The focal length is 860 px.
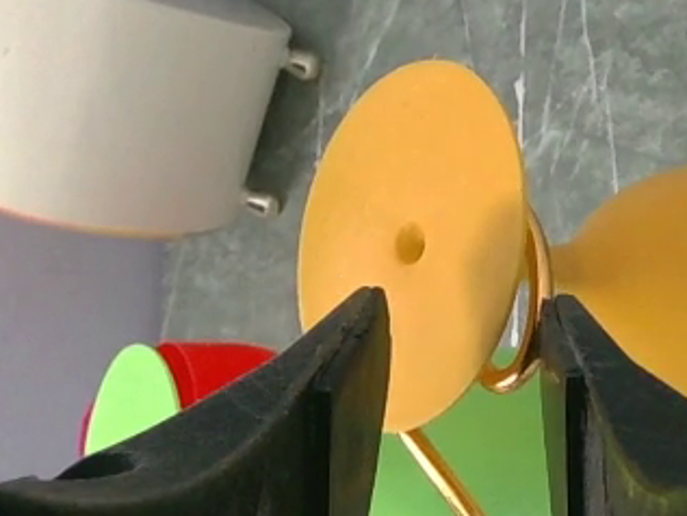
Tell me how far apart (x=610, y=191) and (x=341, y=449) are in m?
0.384

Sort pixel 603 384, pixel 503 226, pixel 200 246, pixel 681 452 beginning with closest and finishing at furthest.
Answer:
pixel 681 452 → pixel 603 384 → pixel 503 226 → pixel 200 246

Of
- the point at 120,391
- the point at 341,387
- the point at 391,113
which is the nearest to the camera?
the point at 341,387

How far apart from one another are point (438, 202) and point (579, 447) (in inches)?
3.00

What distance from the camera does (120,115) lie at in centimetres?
60.9

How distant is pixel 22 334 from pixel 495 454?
681mm

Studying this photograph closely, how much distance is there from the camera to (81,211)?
2.061ft

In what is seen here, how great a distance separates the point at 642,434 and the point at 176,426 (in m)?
0.049

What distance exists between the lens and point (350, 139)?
193 millimetres

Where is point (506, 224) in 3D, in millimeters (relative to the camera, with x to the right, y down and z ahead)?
(29, -6, 150)

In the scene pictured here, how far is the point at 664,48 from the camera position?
0.438 meters

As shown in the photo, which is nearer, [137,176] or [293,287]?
[137,176]

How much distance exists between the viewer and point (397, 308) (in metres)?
0.173

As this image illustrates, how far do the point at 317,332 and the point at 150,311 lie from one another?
86.3 centimetres

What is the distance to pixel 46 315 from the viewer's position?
0.908 metres

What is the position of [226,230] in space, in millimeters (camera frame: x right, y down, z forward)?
(-106, -26, 829)

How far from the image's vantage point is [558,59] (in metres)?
0.502

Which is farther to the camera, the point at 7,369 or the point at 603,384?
the point at 7,369

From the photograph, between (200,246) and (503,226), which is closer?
(503,226)

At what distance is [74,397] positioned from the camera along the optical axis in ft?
3.038

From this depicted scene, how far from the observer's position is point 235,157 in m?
0.689

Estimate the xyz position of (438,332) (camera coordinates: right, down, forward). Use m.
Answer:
(0.018, 0.014, 0.161)

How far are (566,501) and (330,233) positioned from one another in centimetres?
9.7
